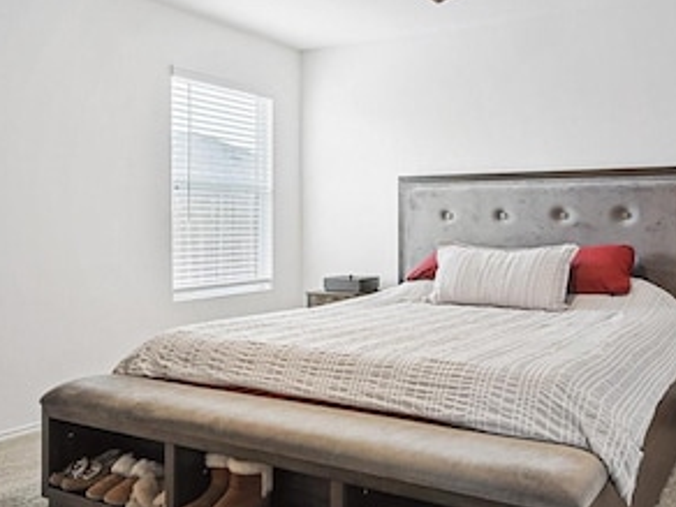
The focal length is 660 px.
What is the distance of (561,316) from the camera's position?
3.11 metres

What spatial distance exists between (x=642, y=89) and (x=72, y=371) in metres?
3.63

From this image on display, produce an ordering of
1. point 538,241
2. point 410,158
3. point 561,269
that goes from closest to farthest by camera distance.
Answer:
point 561,269 → point 538,241 → point 410,158

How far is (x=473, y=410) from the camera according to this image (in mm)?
1867

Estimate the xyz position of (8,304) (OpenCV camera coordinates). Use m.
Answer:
(-1.60, 0.24, 3.67)

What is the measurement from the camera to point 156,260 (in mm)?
4355

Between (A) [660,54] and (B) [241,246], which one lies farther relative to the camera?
(B) [241,246]

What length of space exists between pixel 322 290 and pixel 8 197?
2.25 meters

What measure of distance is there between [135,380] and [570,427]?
5.25ft

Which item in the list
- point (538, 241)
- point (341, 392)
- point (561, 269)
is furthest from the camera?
point (538, 241)

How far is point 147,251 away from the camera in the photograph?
430 cm

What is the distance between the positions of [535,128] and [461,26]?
90 centimetres

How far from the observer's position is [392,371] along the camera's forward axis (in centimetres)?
208

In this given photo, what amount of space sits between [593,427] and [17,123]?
3.20 m

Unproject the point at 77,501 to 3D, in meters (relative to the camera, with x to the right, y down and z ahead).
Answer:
(-0.87, 0.86, 2.54)

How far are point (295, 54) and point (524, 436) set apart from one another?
4121 mm

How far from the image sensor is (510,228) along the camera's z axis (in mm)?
4111

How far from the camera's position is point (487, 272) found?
351cm

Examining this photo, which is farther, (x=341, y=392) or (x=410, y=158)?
(x=410, y=158)

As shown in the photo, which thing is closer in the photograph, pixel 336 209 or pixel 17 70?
pixel 17 70

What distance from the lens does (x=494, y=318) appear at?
3.09m

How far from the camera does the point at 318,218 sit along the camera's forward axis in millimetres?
5267

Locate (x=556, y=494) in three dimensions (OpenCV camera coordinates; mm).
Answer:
(503, 548, 1470)
